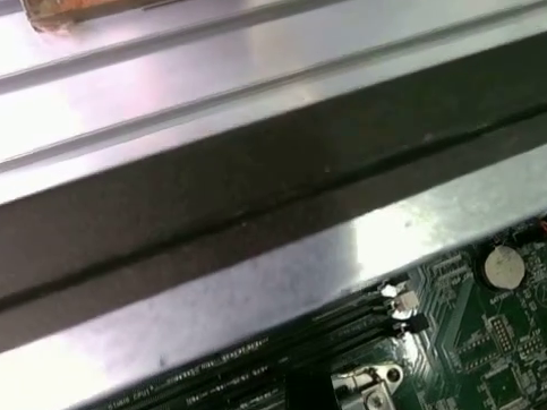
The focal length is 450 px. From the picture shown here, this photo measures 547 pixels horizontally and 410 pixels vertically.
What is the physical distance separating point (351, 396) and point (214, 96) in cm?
14.8

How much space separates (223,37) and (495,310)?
0.18m

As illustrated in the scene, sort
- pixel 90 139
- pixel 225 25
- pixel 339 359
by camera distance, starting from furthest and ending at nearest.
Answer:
pixel 225 25, pixel 90 139, pixel 339 359

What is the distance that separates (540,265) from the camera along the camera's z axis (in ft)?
0.68

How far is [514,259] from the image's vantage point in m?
0.20

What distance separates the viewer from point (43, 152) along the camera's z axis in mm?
202

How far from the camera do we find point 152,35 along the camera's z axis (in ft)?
0.73

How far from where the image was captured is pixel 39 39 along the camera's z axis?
21.5 centimetres

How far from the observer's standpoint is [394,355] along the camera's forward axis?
18.9cm

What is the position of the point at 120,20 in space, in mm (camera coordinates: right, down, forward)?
(-75, -90, 222)

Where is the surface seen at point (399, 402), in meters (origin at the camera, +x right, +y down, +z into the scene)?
(0.053, 0.083, 0.186)

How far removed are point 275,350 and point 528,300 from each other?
0.393ft

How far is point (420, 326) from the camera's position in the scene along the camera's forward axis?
175 mm

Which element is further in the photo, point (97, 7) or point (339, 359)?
point (97, 7)

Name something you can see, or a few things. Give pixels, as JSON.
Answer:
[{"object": "brushed metal case rail", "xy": [263, 265]}]

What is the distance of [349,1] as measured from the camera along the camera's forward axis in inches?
9.39

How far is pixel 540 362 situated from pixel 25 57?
0.905 ft

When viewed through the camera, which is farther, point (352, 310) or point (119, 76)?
point (119, 76)
